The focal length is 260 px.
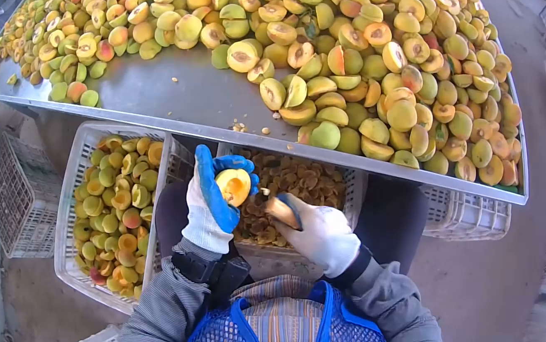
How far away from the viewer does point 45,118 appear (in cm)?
94.9

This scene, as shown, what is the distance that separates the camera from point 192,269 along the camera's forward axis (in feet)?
1.002

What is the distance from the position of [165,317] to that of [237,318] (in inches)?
4.20

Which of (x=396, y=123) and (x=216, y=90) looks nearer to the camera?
(x=396, y=123)

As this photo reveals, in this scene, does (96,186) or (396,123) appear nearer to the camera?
(396,123)

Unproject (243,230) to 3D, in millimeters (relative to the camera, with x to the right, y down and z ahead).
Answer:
(-77, 160, 667)

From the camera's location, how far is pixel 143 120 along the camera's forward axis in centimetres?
45.8

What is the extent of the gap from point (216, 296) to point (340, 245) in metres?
0.184

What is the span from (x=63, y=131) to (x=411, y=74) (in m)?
1.405

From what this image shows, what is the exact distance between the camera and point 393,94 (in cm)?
40.3

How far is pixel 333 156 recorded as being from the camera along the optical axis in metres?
0.403

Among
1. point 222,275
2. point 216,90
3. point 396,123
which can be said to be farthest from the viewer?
point 216,90

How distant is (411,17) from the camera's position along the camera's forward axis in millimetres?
408

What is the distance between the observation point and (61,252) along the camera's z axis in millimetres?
557

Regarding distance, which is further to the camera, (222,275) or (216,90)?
(216,90)

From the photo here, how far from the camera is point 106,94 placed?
0.515 meters

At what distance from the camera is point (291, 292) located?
1.281 feet

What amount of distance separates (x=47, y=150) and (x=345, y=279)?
4.785 feet

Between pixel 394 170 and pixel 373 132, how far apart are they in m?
0.075

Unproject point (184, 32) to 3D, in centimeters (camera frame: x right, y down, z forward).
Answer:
(-18.1, -29.6, 46.4)

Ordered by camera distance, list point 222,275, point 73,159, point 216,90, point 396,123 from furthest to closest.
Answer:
point 73,159, point 216,90, point 396,123, point 222,275

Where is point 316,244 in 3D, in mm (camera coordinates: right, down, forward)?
(61, 99, 332)

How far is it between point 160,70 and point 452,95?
66.4 cm
